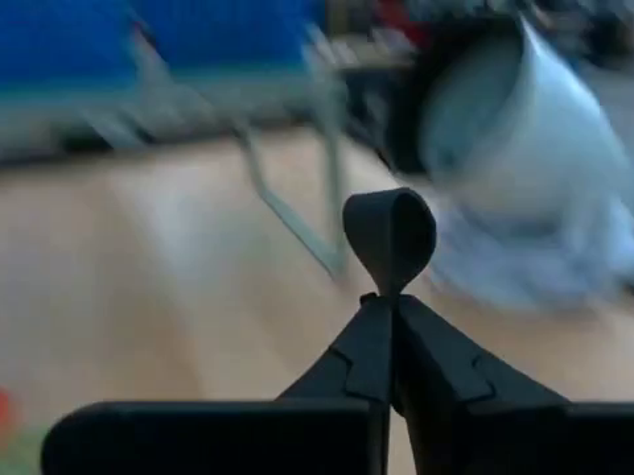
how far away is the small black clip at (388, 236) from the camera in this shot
About 4.3 in.
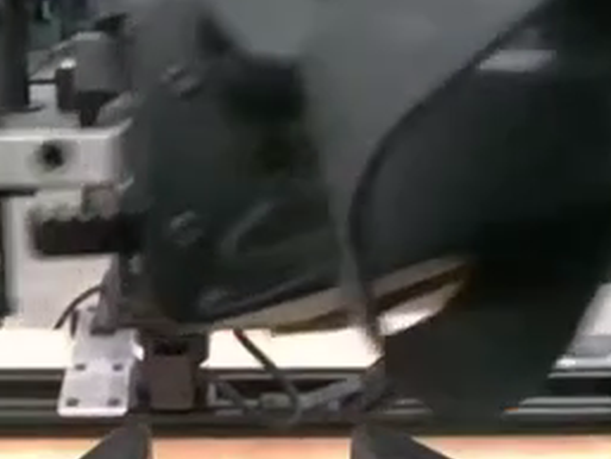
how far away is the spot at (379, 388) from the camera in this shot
About 22.2 in.
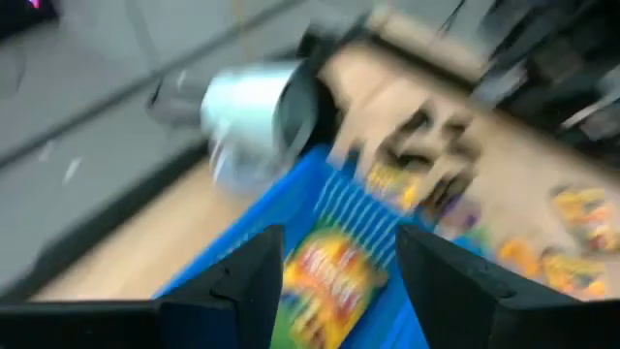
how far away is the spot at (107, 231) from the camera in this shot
About 15.4 in.
